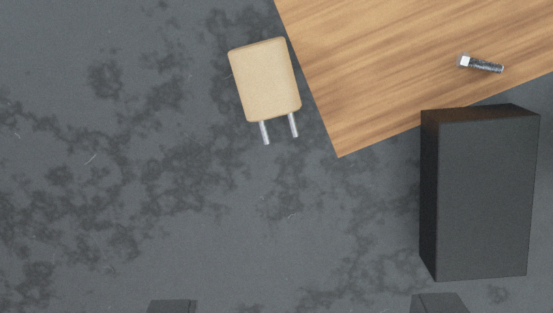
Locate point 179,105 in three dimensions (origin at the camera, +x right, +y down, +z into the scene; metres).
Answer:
(-0.063, -0.034, 0.312)

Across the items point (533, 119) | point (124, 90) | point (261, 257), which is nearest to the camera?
point (533, 119)

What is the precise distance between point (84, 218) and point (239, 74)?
155 millimetres

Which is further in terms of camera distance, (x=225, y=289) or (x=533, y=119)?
(x=225, y=289)

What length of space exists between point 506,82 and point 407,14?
0.080 meters

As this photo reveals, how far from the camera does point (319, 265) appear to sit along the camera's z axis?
0.349 meters

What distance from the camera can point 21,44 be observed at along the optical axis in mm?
300

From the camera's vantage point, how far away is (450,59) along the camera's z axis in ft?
1.000

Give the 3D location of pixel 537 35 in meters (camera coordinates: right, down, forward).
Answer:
(0.164, -0.076, 0.301)

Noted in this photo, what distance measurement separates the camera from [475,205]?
11.59 inches

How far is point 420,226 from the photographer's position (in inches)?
13.25

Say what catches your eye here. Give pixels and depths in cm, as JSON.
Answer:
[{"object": "box", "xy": [477, 190], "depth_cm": 29.2}, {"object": "bolt", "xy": [477, 63], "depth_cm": 29.9}, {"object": "plug", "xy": [266, 83], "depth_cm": 28.4}]

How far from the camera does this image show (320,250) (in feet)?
1.133

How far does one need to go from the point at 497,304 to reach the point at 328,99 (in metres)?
0.206

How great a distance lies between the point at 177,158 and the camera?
323 millimetres

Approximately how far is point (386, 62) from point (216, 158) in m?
0.128

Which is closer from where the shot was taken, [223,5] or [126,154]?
[223,5]

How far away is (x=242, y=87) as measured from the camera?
0.942 ft
